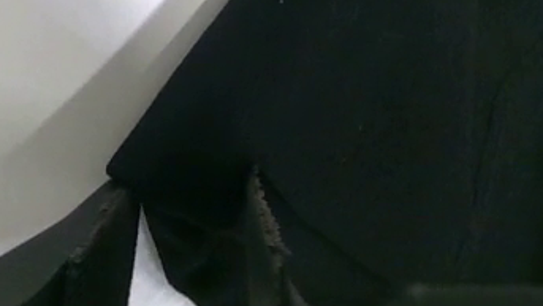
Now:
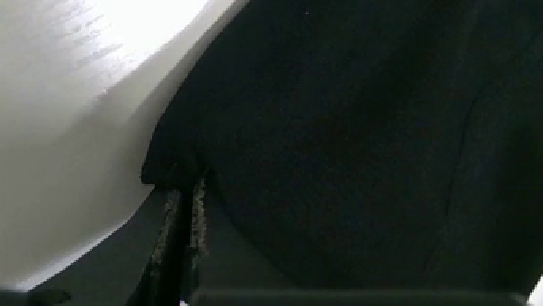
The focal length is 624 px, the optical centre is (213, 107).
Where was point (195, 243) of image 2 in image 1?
on the gripper
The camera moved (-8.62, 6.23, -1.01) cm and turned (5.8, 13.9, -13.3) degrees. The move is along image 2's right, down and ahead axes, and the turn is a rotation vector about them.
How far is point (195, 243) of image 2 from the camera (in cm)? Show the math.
In image 1: it moves with the camera, so can't triangulate
Estimated depth: about 9.9 cm
